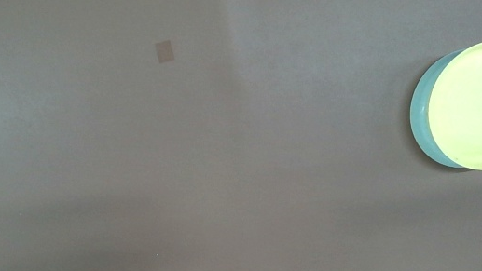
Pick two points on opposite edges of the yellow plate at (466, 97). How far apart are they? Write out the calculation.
Real span ≈ 17.2 cm
Opposite edges: (465, 50), (465, 167)
Span in the image = 167 - 50 = 117 px
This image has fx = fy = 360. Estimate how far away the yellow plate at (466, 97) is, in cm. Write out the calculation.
Distance from the camera = focal length × real span / span in the image = 360 × 17.2 / 117 = 52.9 cm
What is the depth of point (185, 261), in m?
0.59
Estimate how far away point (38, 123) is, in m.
0.55
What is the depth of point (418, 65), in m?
0.54
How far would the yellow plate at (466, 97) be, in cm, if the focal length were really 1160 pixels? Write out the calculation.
Distance from the camera = focal length × real span / span in the image = 1160 × 17.2 / 117 = 170.5 cm
